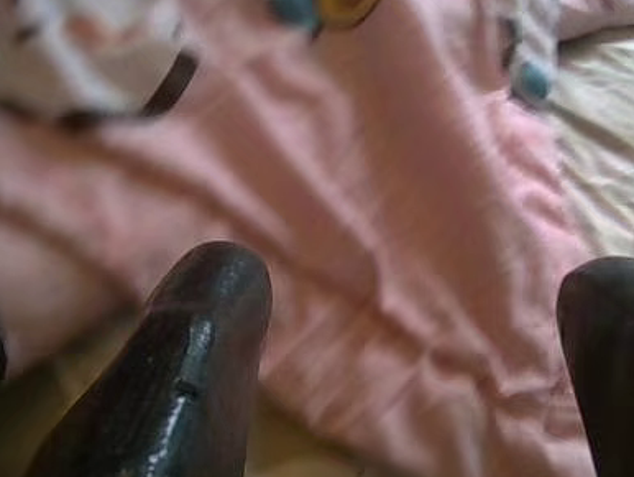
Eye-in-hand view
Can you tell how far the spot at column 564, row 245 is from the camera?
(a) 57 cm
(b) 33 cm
b
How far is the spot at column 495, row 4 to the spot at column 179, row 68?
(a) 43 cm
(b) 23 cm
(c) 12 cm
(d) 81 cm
b
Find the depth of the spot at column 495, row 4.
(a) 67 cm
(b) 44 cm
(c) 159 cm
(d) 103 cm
b
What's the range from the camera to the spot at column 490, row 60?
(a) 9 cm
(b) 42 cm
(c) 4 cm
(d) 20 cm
b
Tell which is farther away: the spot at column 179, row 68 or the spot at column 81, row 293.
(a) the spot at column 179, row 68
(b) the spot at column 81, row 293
a
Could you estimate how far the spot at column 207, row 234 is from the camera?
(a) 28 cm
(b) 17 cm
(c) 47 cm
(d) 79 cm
a
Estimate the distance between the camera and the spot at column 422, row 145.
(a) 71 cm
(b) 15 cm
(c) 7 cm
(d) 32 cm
d
